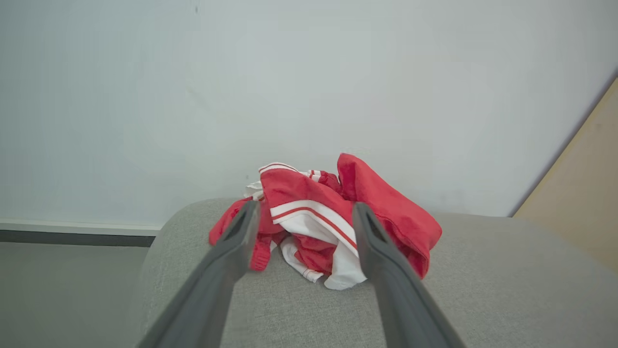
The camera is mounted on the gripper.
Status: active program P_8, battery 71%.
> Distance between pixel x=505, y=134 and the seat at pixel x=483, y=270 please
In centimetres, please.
Roughly 71.2 cm in a straight line.
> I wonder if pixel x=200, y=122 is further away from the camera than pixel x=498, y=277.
Yep
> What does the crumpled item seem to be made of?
Soft fabric
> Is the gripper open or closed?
Open
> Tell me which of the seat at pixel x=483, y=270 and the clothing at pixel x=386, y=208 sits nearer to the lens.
The clothing.
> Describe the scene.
A crumpled red and white cloth item, probably clothing, lies on a grey padded surface against a pale wall. Two dark gripper fingers reach in from the bottom of the view. A grey floor is visible at the left, and a light tan panel stands at the right.
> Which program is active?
P_8
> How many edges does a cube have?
Twelve edges
